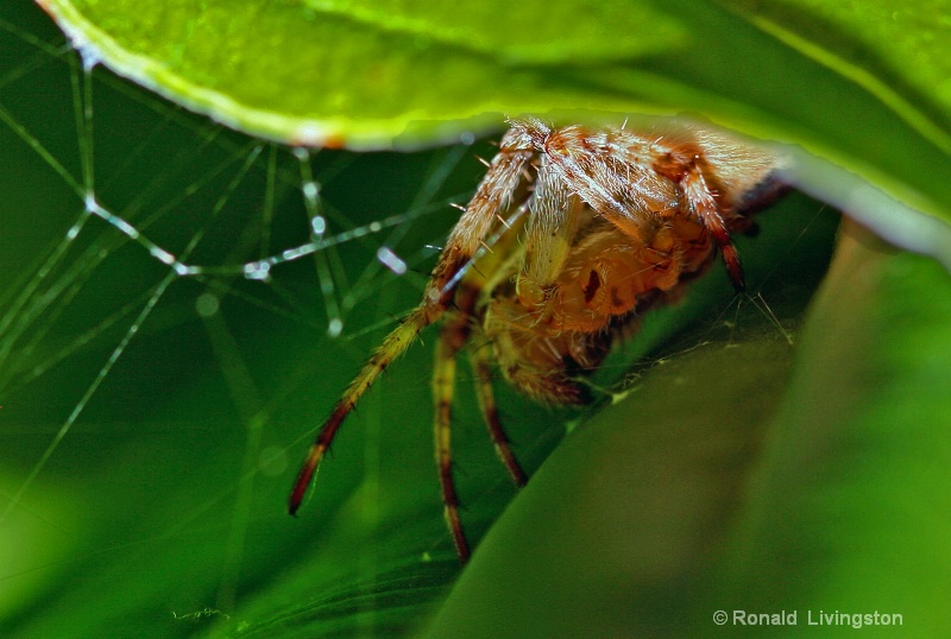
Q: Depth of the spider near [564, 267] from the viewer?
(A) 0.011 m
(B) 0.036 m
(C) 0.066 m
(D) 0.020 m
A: B
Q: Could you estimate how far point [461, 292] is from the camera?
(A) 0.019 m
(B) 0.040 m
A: B
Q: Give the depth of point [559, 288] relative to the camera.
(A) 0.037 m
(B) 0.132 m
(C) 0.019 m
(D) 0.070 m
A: A
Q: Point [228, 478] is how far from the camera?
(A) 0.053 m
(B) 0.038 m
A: B
